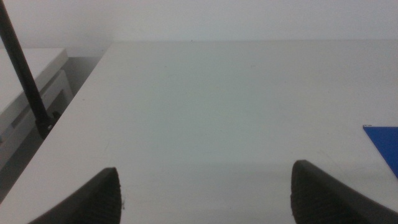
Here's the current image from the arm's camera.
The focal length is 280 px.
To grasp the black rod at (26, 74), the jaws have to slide left.
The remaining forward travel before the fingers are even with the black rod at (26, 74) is 30 centimetres.
